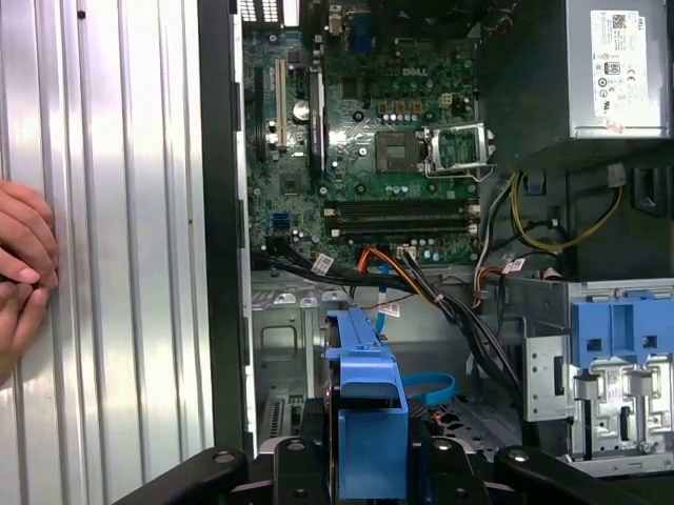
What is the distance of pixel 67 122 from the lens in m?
0.42

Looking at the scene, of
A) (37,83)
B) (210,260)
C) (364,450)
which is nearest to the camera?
(364,450)

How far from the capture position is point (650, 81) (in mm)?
305

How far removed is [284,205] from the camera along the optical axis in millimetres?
422

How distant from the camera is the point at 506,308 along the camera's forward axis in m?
0.39

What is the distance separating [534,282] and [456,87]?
8.96 inches

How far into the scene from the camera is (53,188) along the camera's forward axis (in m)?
0.42

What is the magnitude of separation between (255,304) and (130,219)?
214mm

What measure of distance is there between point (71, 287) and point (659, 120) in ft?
1.77

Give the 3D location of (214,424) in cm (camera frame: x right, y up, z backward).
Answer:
(-7.7, -10.7, -26.5)

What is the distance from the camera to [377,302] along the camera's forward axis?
1.270ft

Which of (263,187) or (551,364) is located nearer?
(551,364)

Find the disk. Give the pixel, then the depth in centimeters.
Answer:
(363,390), 12.3 centimeters

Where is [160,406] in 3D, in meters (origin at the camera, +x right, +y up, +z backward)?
(-0.181, -0.156, -0.432)

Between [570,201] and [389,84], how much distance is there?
23.6cm

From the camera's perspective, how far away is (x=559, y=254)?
436mm

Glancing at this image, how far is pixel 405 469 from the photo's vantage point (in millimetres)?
121
